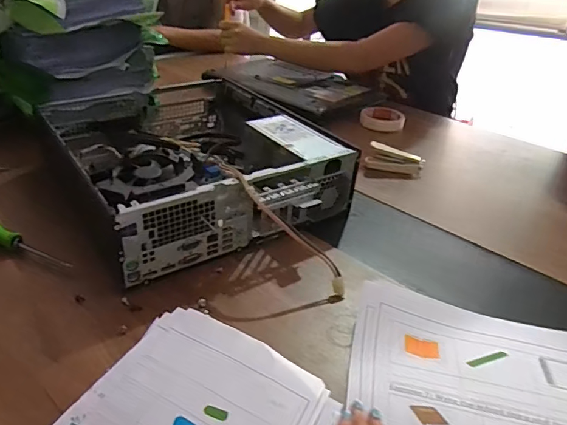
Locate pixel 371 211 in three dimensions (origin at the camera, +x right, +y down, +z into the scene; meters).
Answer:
(0.136, -0.001, 0.716)

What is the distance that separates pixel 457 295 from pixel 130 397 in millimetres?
495

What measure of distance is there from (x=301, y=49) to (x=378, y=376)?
0.877 metres

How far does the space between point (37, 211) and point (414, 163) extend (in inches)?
24.19

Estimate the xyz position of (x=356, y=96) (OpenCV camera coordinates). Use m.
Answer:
(0.155, -0.248, 0.982)

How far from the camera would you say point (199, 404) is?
1.161 feet

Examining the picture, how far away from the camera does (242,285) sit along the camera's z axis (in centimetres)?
50.9

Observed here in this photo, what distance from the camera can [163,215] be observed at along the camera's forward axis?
1.532 feet

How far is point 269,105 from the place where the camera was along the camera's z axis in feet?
2.434

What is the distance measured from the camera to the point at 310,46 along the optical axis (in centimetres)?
109.9

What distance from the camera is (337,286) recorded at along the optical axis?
510mm

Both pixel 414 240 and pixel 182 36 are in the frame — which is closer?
pixel 414 240

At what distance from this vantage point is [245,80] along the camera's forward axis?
41.68 inches

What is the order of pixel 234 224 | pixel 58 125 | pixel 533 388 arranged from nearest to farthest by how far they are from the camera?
pixel 533 388 < pixel 234 224 < pixel 58 125

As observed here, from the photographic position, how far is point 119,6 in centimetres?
80.8

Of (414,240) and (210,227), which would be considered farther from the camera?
(414,240)

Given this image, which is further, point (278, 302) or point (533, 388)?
point (278, 302)

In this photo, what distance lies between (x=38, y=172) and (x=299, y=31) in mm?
839

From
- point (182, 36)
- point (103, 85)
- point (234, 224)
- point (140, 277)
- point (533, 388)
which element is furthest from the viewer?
point (182, 36)

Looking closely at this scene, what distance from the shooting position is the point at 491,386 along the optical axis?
1.360 feet

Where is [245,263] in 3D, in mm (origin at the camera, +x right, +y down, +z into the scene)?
(-46, 61, 540)

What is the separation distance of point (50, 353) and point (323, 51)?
0.928m

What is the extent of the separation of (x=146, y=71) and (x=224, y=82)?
0.190 metres
